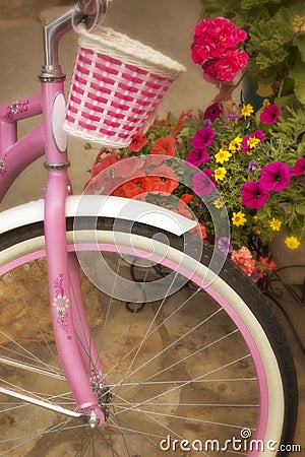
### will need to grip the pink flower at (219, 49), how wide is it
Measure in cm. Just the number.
10.1

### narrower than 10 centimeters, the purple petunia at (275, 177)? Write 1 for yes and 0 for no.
1

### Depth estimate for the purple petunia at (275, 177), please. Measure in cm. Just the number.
161.3

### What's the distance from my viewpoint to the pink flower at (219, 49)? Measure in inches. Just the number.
63.5

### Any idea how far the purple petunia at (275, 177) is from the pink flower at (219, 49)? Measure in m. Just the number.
0.250

